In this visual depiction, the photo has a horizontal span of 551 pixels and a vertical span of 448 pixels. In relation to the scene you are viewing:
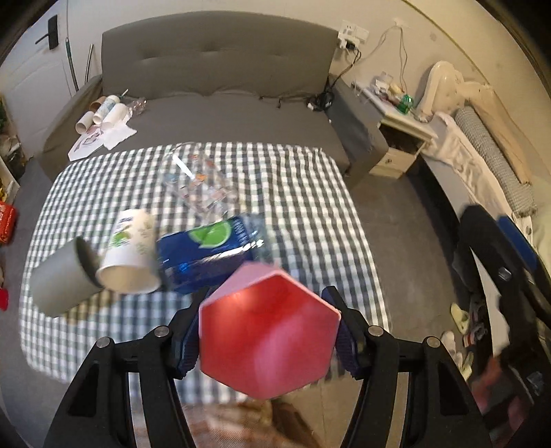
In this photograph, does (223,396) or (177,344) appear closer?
(177,344)

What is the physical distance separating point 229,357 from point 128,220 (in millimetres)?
201

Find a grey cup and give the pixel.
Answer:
(60, 279)

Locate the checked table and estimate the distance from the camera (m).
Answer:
[310,179], 0.357 m

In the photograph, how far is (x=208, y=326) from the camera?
7.7cm

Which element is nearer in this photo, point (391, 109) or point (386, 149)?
point (386, 149)

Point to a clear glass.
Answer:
(196, 183)

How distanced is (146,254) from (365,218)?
104.6 cm

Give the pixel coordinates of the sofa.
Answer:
(220,62)

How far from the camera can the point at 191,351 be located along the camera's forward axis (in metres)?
0.072

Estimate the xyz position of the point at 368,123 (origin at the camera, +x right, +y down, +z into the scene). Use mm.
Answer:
(401, -449, 686)

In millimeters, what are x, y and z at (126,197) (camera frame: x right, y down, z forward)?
(-220, -60, 275)

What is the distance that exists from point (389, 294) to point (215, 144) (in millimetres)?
931

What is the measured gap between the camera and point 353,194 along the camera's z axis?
1079 millimetres

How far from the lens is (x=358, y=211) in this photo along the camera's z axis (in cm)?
102.6

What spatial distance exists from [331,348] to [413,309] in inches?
42.39

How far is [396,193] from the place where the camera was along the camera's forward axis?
3.901 feet

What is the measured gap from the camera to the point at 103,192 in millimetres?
270

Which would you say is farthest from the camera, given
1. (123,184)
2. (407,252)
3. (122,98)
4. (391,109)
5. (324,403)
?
(407,252)

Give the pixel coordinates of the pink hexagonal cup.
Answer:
[269,331]

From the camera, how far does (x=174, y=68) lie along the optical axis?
68.2 cm

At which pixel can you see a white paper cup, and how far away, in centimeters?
[129,255], 17.5 centimeters

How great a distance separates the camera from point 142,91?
0.724 m
